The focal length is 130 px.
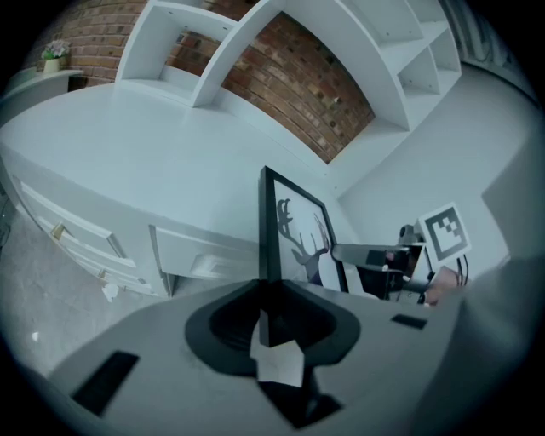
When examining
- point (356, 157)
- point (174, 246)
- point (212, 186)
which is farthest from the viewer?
point (356, 157)

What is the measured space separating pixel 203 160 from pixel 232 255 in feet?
0.440

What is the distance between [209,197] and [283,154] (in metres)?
0.445

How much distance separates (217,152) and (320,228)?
0.679 ft

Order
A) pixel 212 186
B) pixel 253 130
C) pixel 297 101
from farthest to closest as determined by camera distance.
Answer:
pixel 297 101 → pixel 253 130 → pixel 212 186

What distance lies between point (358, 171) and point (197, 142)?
0.684 metres

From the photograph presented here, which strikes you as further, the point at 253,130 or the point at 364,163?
the point at 364,163

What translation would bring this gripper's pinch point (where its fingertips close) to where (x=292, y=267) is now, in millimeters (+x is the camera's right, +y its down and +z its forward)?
(14, -2, 16)

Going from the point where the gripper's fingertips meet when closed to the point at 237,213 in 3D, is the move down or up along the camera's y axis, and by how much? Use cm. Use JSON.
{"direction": "up", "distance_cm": 5.9}

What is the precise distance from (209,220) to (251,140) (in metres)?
0.326

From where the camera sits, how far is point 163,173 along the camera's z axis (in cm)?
10.5

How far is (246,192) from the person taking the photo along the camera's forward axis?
0.176 m

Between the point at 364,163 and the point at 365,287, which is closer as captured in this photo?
the point at 365,287

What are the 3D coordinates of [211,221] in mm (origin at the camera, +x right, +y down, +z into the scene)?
(-55, 3, 112)

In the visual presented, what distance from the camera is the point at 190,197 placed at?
112 mm

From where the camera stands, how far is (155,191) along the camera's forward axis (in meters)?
0.090

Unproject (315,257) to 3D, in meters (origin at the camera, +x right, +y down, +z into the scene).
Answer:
(0.054, 0.048, 0.148)

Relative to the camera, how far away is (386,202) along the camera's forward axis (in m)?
0.550

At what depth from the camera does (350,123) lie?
1.985 feet

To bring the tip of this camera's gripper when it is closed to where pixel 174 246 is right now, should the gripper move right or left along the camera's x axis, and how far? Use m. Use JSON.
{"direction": "left", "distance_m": 0.109}

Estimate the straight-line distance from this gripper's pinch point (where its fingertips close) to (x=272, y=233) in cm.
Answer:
4.2

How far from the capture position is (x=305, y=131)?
2.085 ft

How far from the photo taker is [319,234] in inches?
6.79

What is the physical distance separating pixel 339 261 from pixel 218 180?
201 mm

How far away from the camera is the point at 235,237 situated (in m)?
0.120

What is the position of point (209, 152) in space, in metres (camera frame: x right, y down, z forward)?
(-0.096, -0.103, 0.179)

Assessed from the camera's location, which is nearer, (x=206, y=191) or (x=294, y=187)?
(x=206, y=191)
